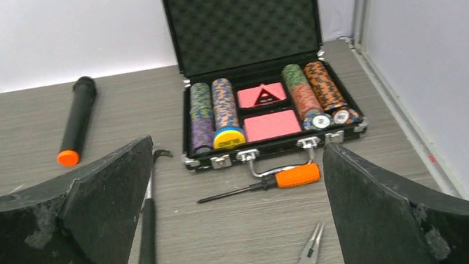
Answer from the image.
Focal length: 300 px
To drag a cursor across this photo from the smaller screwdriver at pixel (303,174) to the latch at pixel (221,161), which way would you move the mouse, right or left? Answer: left
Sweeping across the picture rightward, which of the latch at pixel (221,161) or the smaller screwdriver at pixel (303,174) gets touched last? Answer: the smaller screwdriver
